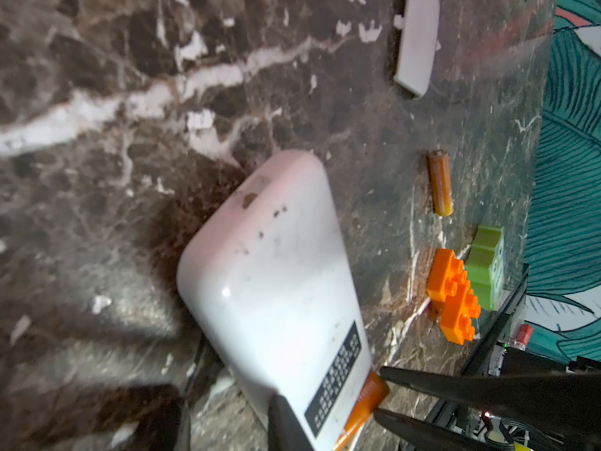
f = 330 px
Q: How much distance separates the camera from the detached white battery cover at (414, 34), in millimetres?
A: 179 millimetres
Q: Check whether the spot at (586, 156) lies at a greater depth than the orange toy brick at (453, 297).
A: yes
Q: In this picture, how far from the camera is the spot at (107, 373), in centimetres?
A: 7.2 centimetres
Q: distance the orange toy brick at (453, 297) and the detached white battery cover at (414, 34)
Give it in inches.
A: 6.5 inches
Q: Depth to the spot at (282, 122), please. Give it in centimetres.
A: 11.4 centimetres
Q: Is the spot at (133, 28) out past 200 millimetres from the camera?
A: no
